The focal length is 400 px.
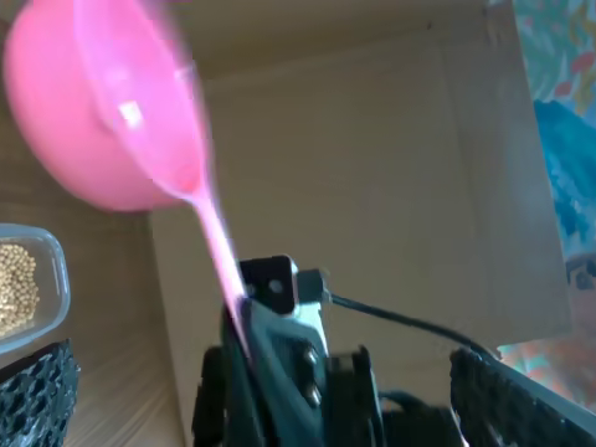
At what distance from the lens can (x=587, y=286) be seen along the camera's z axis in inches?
83.61

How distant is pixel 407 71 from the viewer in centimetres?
70.9

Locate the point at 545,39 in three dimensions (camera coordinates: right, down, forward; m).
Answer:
(1.167, -0.872, 1.966)

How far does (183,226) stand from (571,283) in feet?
6.98

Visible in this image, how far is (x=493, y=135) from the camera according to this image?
69.4 cm

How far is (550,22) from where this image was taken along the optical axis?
6.433 feet

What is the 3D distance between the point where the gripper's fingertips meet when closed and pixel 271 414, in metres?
0.08

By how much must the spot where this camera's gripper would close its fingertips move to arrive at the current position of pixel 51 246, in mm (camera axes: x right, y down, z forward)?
(-273, -8, 344)

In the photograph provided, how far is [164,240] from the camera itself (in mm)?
844

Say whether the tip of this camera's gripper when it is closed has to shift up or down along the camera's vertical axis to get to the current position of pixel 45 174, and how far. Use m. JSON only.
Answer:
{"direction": "up", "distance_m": 0.104}

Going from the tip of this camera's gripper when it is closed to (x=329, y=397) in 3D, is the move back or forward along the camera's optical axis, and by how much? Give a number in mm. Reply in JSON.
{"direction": "forward", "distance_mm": 111}

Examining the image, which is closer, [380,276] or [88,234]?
[88,234]

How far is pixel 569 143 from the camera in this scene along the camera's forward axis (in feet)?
6.49

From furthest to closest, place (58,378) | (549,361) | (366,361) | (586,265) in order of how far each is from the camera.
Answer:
(549,361) → (586,265) → (366,361) → (58,378)

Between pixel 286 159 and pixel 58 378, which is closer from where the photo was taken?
pixel 58 378

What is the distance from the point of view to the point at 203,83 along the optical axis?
2.469 ft

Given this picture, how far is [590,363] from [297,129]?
7.657 feet

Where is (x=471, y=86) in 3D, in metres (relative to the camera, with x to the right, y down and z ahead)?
(0.291, -0.232, 0.696)

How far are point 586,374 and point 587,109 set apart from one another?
4.550 feet

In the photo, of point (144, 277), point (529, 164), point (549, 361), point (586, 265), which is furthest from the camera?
point (549, 361)

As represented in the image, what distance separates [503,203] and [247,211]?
0.45 meters

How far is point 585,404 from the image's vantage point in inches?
89.52

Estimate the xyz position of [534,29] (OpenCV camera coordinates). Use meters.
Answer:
(1.120, -0.924, 1.973)

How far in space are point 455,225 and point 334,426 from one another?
1.930ft

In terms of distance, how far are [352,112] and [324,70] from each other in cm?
9.1

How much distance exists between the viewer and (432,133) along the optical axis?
709mm

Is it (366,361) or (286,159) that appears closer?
(366,361)
